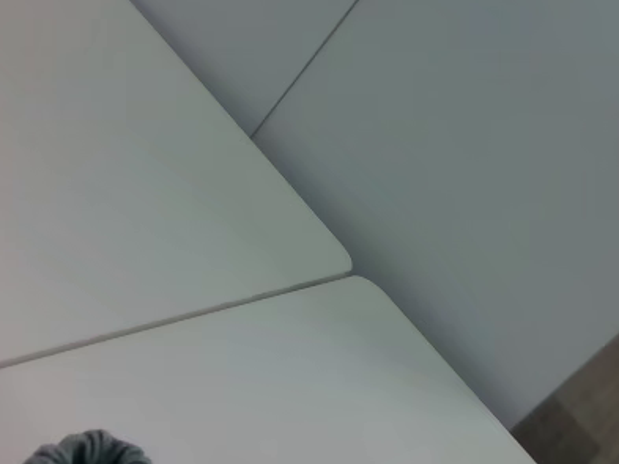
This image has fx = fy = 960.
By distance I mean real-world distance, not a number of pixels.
How far off is the spot at <433, 257> from the spot at <96, 348>?

38.8 cm

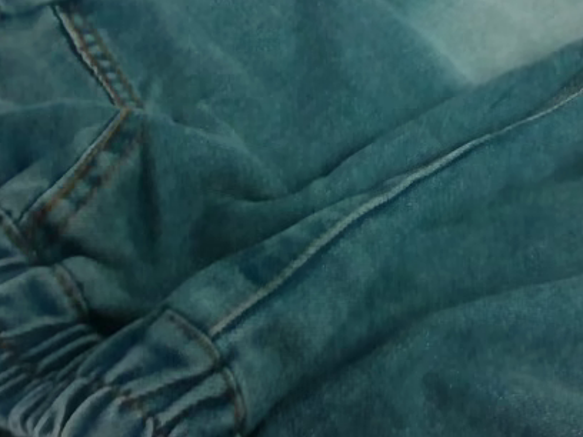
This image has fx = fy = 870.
How far off is the spot at <203, 34> from the spot at <440, 60>?

9.7 cm

